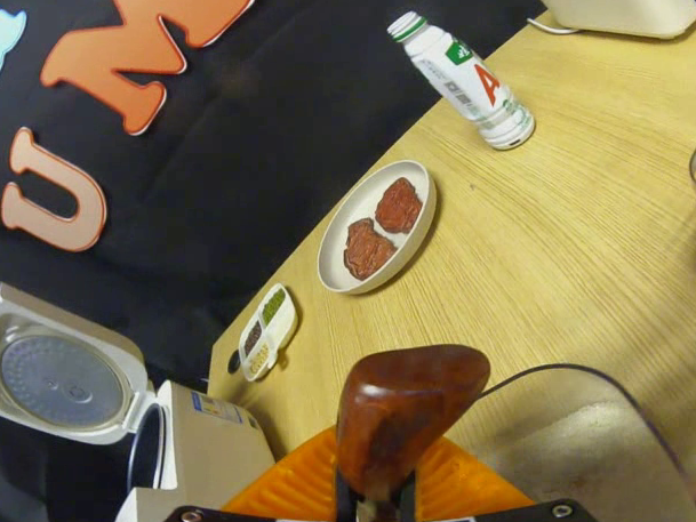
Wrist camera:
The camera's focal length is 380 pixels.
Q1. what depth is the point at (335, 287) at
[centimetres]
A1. Relative to the camera, the point at (335, 287) sits at a depth of 46 cm.

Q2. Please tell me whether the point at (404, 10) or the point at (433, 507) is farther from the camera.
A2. In this photo, of the point at (404, 10) and the point at (433, 507), the more distant one is the point at (404, 10).

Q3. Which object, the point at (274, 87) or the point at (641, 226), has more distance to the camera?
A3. Depth comparison of the point at (274, 87) and the point at (641, 226): the farther is the point at (274, 87).

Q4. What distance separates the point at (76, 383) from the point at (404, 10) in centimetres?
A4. Measured in 3D, the distance from the point at (76, 383) to the point at (404, 10) is 84 cm.

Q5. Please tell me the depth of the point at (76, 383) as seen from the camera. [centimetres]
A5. The depth at the point at (76, 383) is 36 cm.

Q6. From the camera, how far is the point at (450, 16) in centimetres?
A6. The z-distance from the camera to the point at (450, 16) is 50 cm.

